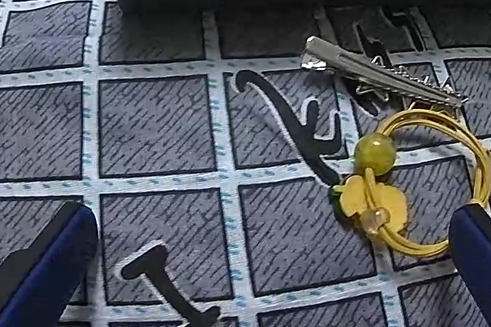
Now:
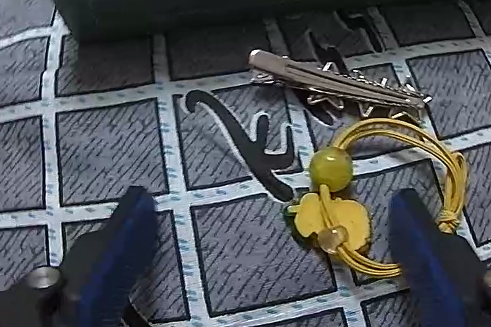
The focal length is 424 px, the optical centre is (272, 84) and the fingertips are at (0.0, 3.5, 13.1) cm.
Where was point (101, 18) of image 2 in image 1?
out of view
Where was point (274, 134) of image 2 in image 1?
[323, 119]
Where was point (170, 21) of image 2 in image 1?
out of view
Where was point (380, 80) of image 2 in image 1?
[423, 77]
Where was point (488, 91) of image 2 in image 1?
out of view
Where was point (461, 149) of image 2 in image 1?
out of view
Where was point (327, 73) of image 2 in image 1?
[375, 66]
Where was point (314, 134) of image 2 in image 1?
[359, 123]
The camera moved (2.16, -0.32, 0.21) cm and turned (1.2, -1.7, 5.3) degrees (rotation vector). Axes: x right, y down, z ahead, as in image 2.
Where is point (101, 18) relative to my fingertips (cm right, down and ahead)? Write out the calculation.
Match in image 1: out of view, so can't triangulate
Estimated depth ≈ 14.4 cm
Right of the camera ≈ -6.2 cm
Down from the camera ≈ -2.4 cm
From the fingertips = (right, down, depth) - fingertips = (-6.2, -2.4, 14.4) - (0.0, 3.5, 13.1) = (-6.2, -5.9, 1.3) cm
Between the fingers? no
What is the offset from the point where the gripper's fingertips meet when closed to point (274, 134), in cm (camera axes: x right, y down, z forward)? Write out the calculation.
Match in image 1: (323, 119)
Lens distortion: small
With the camera's turn undone = (323, 119) rotated by (-1.2, 1.7, -5.3) degrees = (339, 123)
Disparity in x = 339 - 274 = 65 px
Pixels from centre = 339 - 272 = 67 px
Depth = (focal length × move right - pixels from centre × move ahead) / disparity = (424 × 2.16 - 67 × 0.21) / 65 = (915.84 - 14.07) / 65 = 901.77 / 65 = 13.9 cm
Right of the camera = (x - centre x) × depth / focal length = (274 - 272) × 13.9 / 424 = 0.1 cm
Down from the camera = (y - centre y) × depth / focal length = (134 - 84) × 13.9 / 424 = 1.6 cm
From the fingertips = (right, down, depth) - fingertips = (0.1, 1.6, 13.9) - (0.0, 3.5, 13.1) = (0.1, -1.9, 0.8) cm
Between the fingers? maybe
